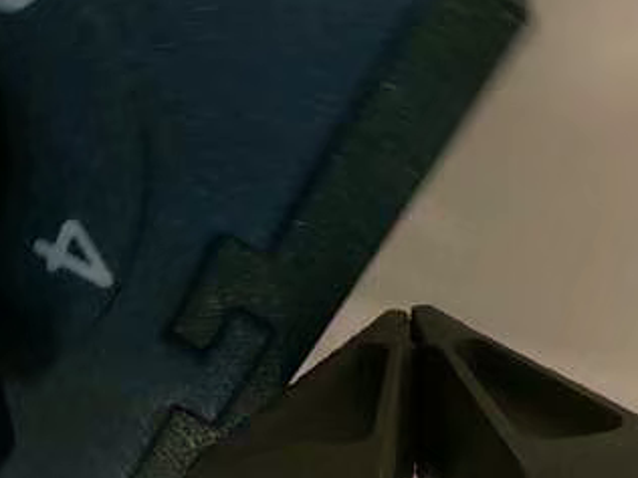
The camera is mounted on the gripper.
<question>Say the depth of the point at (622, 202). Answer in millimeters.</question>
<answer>Approximately 176 millimeters.</answer>
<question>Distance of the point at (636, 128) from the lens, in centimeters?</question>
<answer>Approximately 16.8 centimeters.</answer>
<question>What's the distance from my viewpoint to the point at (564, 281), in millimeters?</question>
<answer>Approximately 185 millimeters.</answer>
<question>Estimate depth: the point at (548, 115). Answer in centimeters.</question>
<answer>Approximately 17.1 centimeters.</answer>
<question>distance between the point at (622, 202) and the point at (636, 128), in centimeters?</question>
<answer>Approximately 1.7 centimeters.</answer>
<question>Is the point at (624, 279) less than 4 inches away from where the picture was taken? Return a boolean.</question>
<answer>False</answer>
